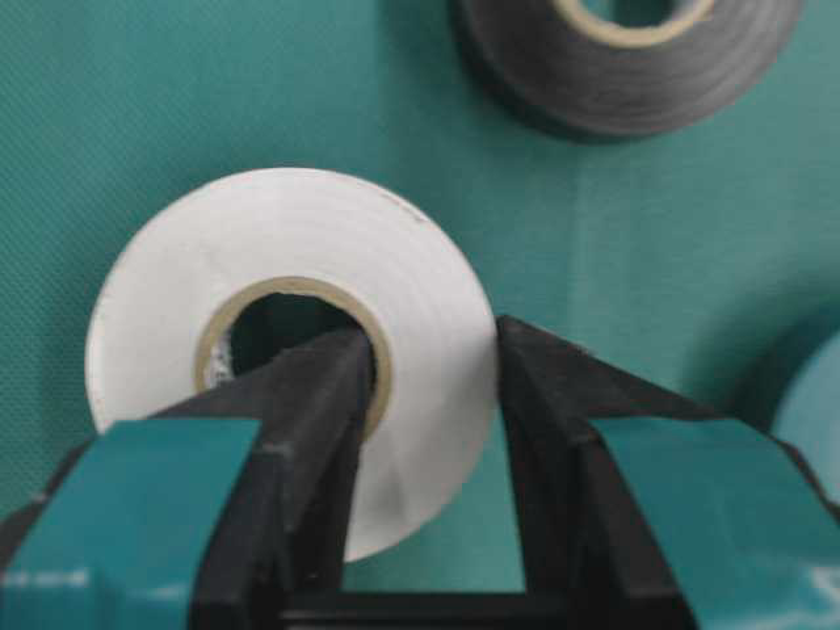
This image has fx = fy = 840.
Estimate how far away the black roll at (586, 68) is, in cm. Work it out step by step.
Actual size ≈ 5.6 cm
Opposite edges: (475, 68), (767, 68)
Apparent size = 767 − 475 = 292 px
Distance = focal length × actual size ÷ apparent size = 840 × 5.6 ÷ 292 = 16.1 cm
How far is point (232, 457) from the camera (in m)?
0.089
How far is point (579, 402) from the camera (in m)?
0.107
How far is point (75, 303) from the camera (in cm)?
17.3
